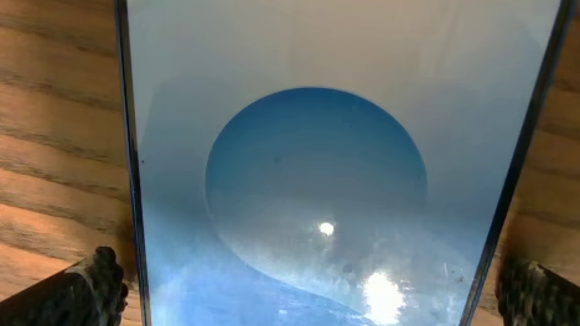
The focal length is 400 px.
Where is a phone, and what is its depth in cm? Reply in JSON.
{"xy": [341, 41], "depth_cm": 6.8}
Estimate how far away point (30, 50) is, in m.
0.079
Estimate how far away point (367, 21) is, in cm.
6.6
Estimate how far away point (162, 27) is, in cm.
6.9
